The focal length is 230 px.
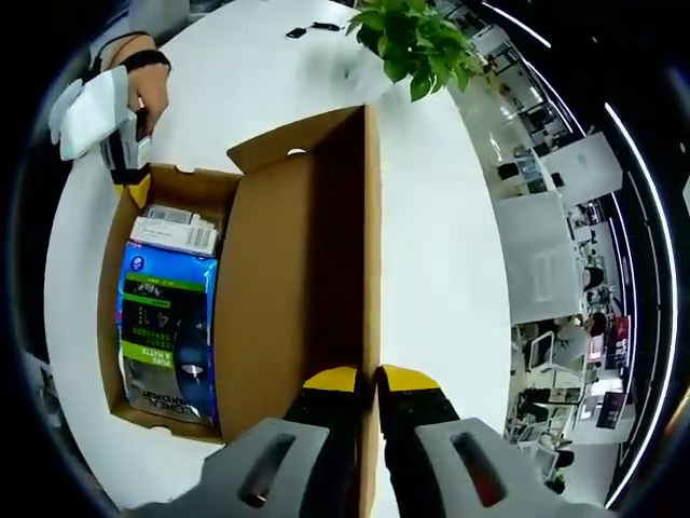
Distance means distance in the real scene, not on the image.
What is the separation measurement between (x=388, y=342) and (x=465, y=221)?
0.402 meters

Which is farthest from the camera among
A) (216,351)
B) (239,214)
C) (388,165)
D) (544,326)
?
(544,326)

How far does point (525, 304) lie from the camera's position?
24.52 inches

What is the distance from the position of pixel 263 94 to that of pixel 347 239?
427mm

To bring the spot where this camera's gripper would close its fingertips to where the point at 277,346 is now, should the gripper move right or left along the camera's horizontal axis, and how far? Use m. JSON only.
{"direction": "left", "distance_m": 0.074}

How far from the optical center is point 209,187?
0.708ft

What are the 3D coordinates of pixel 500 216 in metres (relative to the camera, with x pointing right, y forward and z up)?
(0.522, 0.723, 0.177)

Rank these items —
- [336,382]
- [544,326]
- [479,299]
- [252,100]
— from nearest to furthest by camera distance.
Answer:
[336,382] < [252,100] < [479,299] < [544,326]

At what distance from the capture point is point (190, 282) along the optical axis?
0.620ft

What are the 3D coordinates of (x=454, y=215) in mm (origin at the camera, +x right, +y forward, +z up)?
(244, 551, 126)

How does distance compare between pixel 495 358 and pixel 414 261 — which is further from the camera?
pixel 495 358

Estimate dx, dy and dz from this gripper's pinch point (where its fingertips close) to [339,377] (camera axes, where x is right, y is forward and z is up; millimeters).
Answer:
(-21, -36, 5)

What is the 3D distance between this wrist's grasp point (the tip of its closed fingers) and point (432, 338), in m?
0.341

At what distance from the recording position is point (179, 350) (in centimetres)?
16.7

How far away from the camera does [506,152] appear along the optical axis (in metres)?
3.298

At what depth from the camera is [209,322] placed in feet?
0.630

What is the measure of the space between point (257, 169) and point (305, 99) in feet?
1.031

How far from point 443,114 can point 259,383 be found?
965 mm

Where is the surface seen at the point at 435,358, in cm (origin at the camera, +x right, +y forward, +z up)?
(15.1, 42.0, -19.5)

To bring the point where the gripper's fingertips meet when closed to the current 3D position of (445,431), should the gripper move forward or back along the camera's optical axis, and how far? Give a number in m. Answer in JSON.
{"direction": "back", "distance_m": 0.074}

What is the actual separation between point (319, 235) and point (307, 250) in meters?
0.014

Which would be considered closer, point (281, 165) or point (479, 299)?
point (281, 165)

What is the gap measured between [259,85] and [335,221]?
441mm

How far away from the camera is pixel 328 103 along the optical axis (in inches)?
16.55

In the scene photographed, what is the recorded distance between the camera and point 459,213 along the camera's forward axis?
0.570m

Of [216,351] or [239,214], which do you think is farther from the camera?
[239,214]

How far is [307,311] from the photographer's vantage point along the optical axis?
0.507ft
